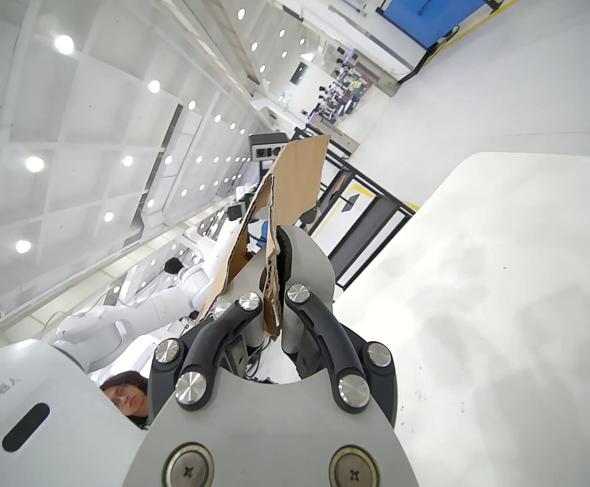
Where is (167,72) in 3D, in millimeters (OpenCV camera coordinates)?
(-2021, -2901, 3726)

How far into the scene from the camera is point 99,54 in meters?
2.742

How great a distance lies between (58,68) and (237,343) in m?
4.199

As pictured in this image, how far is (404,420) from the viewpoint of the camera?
1.031 feet

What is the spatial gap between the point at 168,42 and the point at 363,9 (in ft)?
10.006

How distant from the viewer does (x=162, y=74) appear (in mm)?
3685

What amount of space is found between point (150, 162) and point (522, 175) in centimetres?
540.5

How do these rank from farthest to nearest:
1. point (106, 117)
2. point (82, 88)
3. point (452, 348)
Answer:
point (106, 117) → point (82, 88) → point (452, 348)

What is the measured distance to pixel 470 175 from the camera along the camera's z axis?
0.446 meters

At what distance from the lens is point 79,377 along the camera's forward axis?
351mm

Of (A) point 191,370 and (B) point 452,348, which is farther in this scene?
(B) point 452,348

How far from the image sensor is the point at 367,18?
2.787m

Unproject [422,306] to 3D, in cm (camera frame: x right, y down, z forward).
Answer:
(25.4, 12.4, 39.8)

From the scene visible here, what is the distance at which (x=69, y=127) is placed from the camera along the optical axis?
294.5cm

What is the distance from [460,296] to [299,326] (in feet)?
1.242

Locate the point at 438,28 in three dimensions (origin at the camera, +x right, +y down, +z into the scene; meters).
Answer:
(1.994, -2.703, 2.554)

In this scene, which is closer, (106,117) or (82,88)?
(82,88)

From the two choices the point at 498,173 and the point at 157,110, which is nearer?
the point at 498,173

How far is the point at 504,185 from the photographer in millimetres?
358

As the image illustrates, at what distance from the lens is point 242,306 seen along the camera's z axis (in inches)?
3.35

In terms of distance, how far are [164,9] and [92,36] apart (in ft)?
3.988

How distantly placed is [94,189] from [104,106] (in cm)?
141.2

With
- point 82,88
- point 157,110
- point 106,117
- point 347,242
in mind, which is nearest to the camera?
point 347,242
